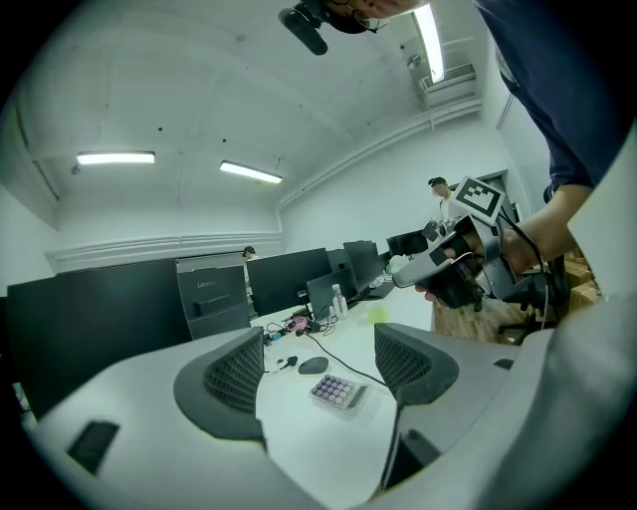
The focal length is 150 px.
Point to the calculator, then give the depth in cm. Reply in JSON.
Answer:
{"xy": [337, 391], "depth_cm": 29.3}

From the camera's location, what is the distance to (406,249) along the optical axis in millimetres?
2275

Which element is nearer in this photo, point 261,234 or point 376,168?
point 376,168

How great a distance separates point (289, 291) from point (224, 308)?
0.438m

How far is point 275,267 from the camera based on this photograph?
3.242ft

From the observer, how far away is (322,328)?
759 mm

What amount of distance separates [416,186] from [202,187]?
14.320 ft

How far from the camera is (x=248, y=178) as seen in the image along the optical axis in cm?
308.1

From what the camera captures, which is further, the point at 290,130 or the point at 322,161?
the point at 322,161

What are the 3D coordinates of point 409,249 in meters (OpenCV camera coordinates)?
(1.470, -0.063, 2.252)

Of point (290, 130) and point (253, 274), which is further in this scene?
point (290, 130)

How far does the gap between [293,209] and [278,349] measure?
3.814 meters

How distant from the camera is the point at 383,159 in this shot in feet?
8.297

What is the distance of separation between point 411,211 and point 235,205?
381.6cm

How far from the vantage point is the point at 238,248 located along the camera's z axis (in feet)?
11.587

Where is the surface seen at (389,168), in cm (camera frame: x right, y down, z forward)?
(132.4, -161.3, 248.7)

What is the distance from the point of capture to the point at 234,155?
2349mm

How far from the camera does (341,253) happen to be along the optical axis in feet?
4.959
